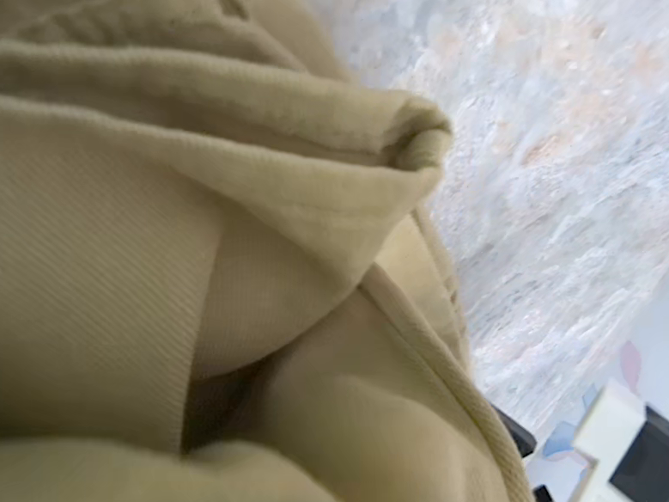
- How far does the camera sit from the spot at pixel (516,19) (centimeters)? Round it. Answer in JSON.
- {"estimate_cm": 20}
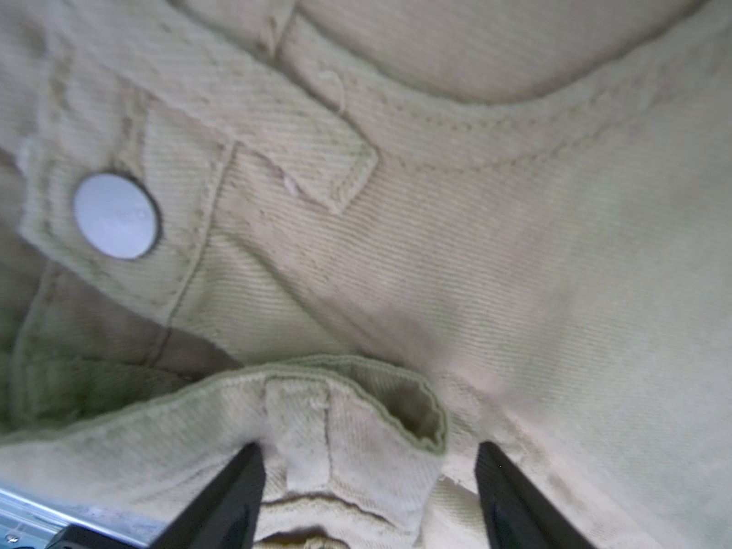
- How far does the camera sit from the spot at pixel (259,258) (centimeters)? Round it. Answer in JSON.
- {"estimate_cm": 8}
